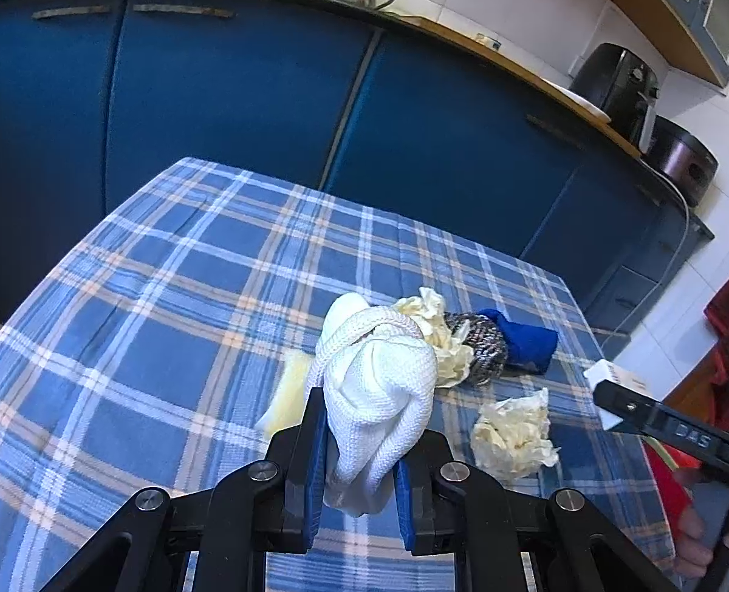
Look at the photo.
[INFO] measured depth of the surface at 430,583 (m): 0.151
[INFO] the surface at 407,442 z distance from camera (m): 0.087
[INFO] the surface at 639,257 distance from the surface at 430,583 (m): 1.103
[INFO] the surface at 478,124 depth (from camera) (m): 0.572
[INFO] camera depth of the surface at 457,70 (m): 0.504
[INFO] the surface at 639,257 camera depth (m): 0.887
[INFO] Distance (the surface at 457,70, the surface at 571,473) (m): 0.563
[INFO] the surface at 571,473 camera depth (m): 0.237
